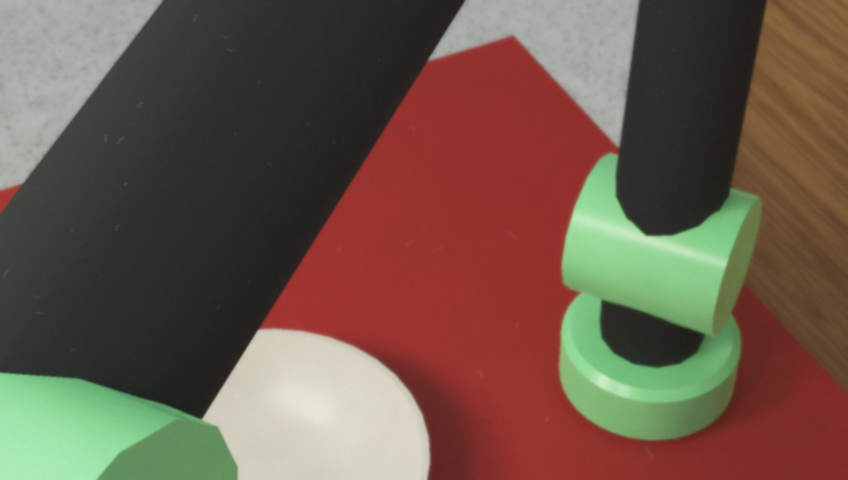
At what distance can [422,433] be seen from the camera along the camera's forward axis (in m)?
0.637

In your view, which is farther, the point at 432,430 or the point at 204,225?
the point at 432,430

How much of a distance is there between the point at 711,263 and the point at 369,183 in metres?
0.268

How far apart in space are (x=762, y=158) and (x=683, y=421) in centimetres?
45.8

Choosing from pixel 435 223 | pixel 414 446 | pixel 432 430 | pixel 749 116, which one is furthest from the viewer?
pixel 749 116

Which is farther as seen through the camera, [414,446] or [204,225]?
[414,446]

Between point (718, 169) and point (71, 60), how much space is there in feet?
5.717

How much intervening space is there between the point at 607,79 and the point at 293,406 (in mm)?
1510

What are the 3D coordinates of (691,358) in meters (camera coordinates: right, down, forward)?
(0.126, 0.056, 0.670)

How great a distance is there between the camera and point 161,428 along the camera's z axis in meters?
0.215

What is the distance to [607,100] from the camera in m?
2.085

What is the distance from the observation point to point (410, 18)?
0.275 m

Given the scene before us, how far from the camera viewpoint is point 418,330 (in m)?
0.736

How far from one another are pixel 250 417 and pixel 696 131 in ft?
0.838

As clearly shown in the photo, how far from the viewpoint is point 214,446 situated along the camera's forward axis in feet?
0.764

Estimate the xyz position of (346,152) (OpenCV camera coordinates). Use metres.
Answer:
(-0.014, -0.016, 0.266)

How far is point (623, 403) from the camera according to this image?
662mm

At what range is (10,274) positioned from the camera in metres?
0.231

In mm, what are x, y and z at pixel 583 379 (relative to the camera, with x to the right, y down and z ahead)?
(75, 66, 671)

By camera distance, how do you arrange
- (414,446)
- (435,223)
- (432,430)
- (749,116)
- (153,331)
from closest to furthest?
(153,331)
(414,446)
(432,430)
(435,223)
(749,116)

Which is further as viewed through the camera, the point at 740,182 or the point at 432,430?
the point at 740,182

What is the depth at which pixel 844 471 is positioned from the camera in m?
0.663

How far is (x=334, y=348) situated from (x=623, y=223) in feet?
0.503
